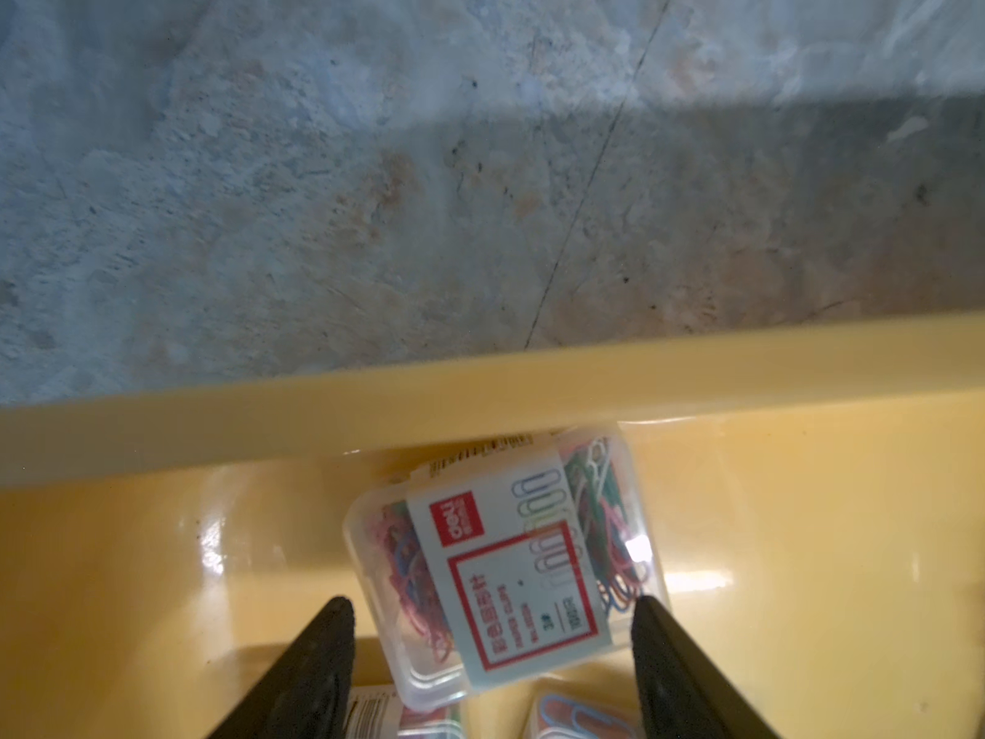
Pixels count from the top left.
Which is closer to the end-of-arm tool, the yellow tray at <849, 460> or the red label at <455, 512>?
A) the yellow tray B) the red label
B)
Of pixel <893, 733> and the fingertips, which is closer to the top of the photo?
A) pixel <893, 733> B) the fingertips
B)
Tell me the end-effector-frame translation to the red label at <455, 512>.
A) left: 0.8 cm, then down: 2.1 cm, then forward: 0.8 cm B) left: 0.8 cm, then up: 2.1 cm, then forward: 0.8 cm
B)
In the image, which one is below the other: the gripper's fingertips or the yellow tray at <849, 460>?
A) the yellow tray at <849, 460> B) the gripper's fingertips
B)
